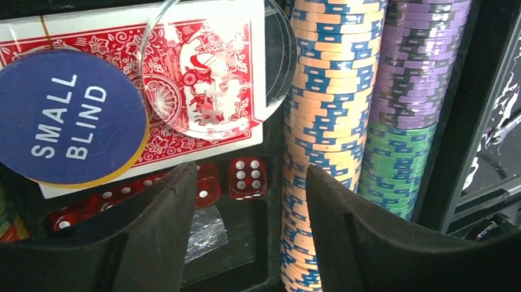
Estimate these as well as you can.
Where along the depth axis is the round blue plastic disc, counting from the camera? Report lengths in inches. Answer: 4.3 inches.
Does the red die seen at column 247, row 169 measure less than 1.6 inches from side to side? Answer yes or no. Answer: Yes.
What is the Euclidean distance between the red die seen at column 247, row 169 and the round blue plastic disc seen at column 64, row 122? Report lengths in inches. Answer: 3.1 inches.
